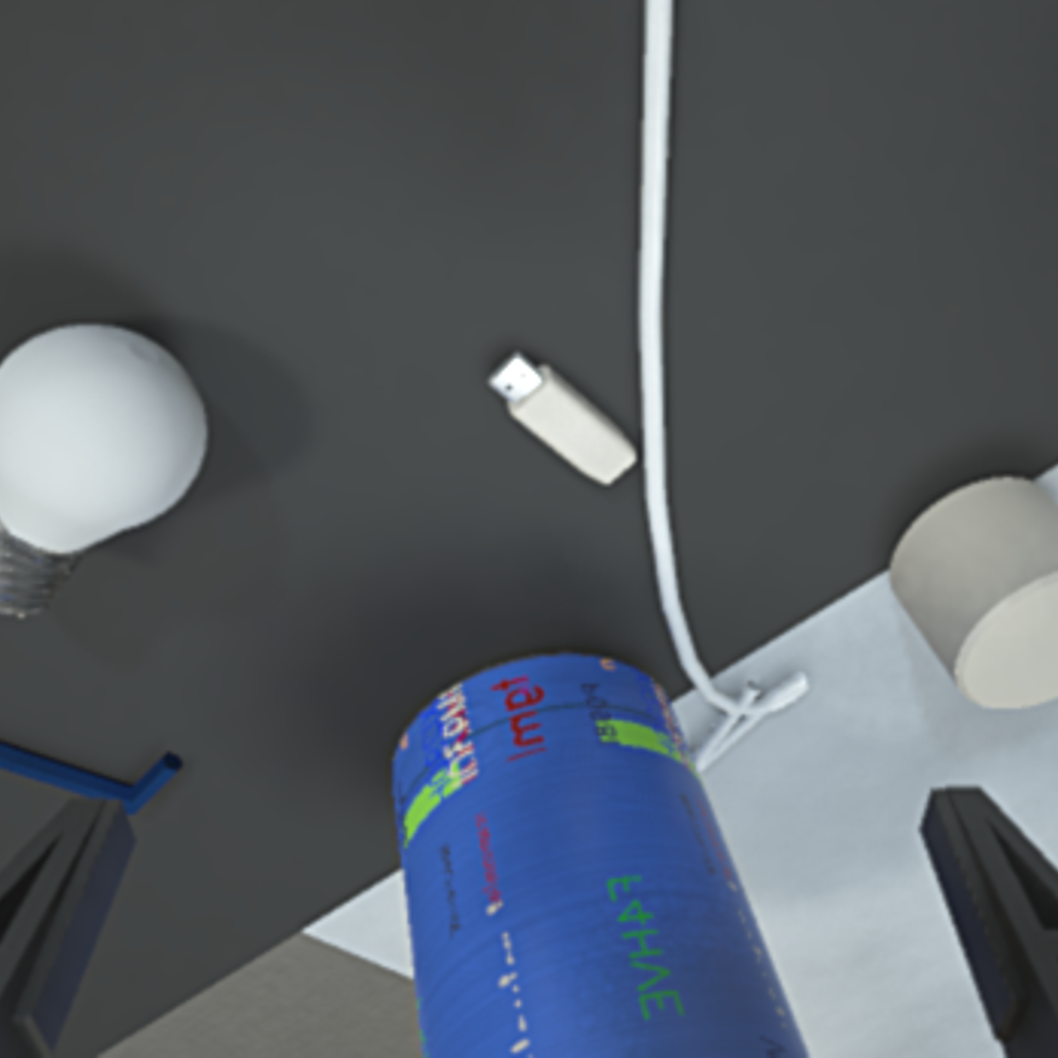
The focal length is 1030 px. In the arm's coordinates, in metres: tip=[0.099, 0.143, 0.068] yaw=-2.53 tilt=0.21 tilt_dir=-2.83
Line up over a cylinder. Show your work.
Cylinder: pixel (1013, 594)
Spot straight below the gripper: (434, 396)
Offset right in the image ~ 0.116 m
Offset up in the image ~ -0.045 m
Image right, in the arm's axes = (cos(yaw), sin(yaw)) = (cos(-2.53), sin(-2.53)) = (-0.819, -0.574)
Image up, in the arm's axes = (-sin(yaw), cos(yaw)) = (0.574, -0.819)
Move = offset right * image right + offset up * image up = 0.116 * (-0.819, -0.574) + (-0.045) * (0.574, -0.819) = (-0.121, -0.030) m
Target = tip + move = (0.099, 0.143) + (-0.121, -0.030) = (-0.022, 0.113) m
Length of the move = sqrt((-0.121)**2 + (-0.030)**2) = 0.125 m
Lined up already (within 0.02 m)? 0.125 >= 0.02, so no
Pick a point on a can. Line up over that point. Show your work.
Can: pixel (576, 877)
Spot straight below the gripper: (434, 396)
Offset right in the image ~ 0.014 m
Offset up in the image ~ -0.071 m
Image right, in the arm's axes = (cos(yaw), sin(yaw)) = (cos(-2.53), sin(-2.53)) = (-0.819, -0.574)
Image up, in the arm's axes = (-sin(yaw), cos(yaw)) = (0.574, -0.819)
Move = offset right * image right + offset up * image up = 0.014 * (-0.819, -0.574) + (-0.071) * (0.574, -0.819) = (-0.052, 0.050) m
Target = tip + move = (0.099, 0.143) + (-0.052, 0.050) = (0.047, 0.193) m
Length of the move = sqrt((-0.052)**2 + 0.050**2) = 0.072 m
Lined up already (within 0.02 m)? 0.072 >= 0.02, so no
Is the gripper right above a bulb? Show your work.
Bulb: pixel (77, 457)
Spot straight below the gripper: (434, 396)
Offset right in the image ~ -0.056 m
Offset up in the image ~ 0.017 m (as if seen from straight overhead; perspective puts the point's pixel below the landing spot)
Image right, in the arm's axes = (cos(yaw), sin(yaw)) = (cos(-2.53), sin(-2.53)) = (-0.819, -0.574)
Image up, in the arm's axes = (-sin(yaw), cos(yaw)) = (0.574, -0.819)
Move = offset right * image right + offset up * image up = -0.056 * (-0.819, -0.574) + 0.017 * (0.574, -0.819) = (0.056, 0.018) m
Target = tip + move = (0.099, 0.143) + (0.056, 0.018) = (0.155, 0.161) m
Length of the move = sqrt(0.056**2 + 0.018**2) = 0.059 m
Lined up (within 0.02 m)? 0.059 >= 0.02, so no
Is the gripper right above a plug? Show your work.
Plug: pixel (563, 418)
Spot straight below the gripper: (434, 396)
Offset right in the image ~ 0.024 m
Offset up in the image ~ -0.003 m
Image right, in the arm's axes = (cos(yaw), sin(yaw)) = (cos(-2.53), sin(-2.53)) = (-0.819, -0.574)
Image up, in the arm's axes = (-sin(yaw), cos(yaw)) = (0.574, -0.819)
Move = offset right * image right + offset up * image up = 0.024 * (-0.819, -0.574) + (-0.003) * (0.574, -0.819) = (-0.021, -0.011) m
Target = tip + move = (0.099, 0.143) + (-0.021, -0.011) = (0.078, 0.132) m
Length of the move = sqrt((-0.021)**2 + (-0.011)**2) = 0.024 m
Lined up (within 0.02 m)? 0.024 >= 0.02, so no
